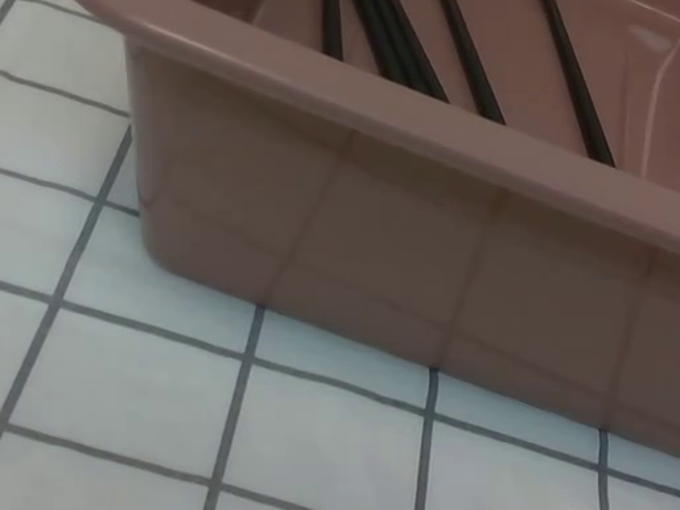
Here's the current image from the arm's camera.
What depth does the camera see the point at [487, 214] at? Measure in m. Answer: 0.268 m
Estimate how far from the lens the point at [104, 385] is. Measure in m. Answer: 0.299 m
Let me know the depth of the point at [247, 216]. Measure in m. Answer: 0.294 m
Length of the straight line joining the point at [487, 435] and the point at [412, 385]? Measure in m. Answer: 0.025 m
